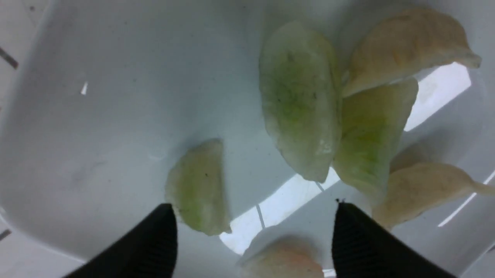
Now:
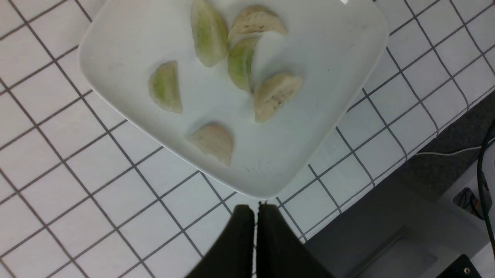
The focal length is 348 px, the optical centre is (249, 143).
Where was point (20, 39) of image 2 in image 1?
out of view
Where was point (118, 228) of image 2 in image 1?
out of view
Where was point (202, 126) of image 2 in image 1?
[269, 247]
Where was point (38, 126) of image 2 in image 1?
out of view
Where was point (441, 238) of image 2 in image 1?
out of view
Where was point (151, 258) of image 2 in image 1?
out of view
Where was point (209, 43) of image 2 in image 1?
[305, 123]
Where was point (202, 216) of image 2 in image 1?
out of view
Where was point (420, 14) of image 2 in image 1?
out of view
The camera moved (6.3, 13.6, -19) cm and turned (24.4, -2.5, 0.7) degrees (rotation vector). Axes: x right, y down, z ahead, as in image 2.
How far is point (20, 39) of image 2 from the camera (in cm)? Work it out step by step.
Match in image 1: out of view, so can't triangulate
Estimated depth ≈ 30.7 cm
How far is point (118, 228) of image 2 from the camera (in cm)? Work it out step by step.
Match in image 1: out of view, so can't triangulate
Estimated depth ≈ 32.3 cm
